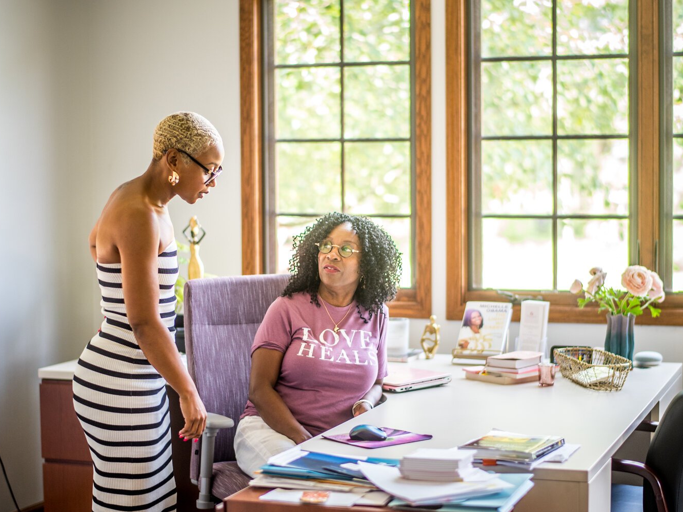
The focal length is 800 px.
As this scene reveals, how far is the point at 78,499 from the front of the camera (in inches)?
115

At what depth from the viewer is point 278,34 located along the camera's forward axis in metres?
3.65

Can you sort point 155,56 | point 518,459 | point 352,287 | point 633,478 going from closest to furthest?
point 518,459 < point 352,287 < point 633,478 < point 155,56

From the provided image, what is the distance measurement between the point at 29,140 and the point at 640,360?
2605mm

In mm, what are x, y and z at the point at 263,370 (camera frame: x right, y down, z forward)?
(-226, 330, 2323)

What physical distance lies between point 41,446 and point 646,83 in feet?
9.17

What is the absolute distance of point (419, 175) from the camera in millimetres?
3415

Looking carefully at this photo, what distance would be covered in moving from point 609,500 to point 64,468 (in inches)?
76.3

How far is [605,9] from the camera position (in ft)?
10.8

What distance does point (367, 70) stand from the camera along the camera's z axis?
3.55 m

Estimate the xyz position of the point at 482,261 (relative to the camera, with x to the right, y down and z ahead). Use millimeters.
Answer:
(611, 22, 3472)

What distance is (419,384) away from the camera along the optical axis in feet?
8.40

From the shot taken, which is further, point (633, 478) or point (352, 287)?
point (633, 478)

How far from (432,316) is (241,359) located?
2.97 ft

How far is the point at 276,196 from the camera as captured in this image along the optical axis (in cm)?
368

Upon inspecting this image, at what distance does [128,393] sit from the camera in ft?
6.80

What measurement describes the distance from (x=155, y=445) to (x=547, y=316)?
161 cm

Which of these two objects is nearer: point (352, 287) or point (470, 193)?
point (352, 287)

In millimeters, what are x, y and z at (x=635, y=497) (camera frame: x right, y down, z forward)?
(860, 709, 2350)

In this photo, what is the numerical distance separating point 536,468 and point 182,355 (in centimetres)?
167

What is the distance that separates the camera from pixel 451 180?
338 cm

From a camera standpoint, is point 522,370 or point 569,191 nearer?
point 522,370

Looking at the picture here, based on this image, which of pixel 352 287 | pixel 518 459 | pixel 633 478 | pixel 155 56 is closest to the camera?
pixel 518 459
